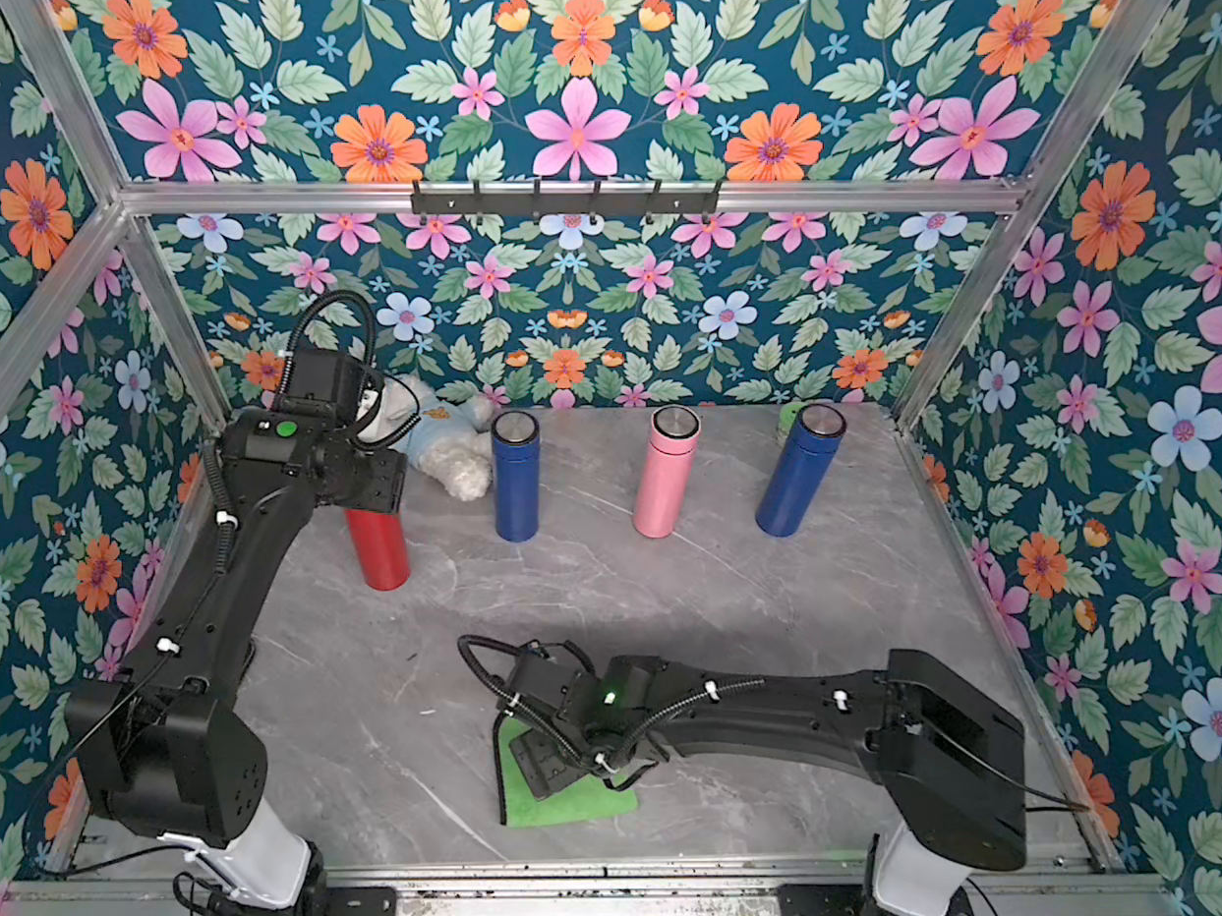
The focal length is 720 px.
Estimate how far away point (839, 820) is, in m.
0.823
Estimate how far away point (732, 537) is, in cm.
107.0
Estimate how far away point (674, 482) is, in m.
0.979
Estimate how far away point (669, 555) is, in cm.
105.7
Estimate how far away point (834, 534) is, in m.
1.077
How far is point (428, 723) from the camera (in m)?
0.898
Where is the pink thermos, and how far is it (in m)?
(666, 466), 0.950 m
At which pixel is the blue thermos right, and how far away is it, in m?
(802, 466), 0.977 m
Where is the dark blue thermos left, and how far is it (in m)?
(516, 466), 0.948 m
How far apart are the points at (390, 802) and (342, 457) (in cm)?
45.7
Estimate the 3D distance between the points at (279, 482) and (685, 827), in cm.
60.6
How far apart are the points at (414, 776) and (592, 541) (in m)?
0.405
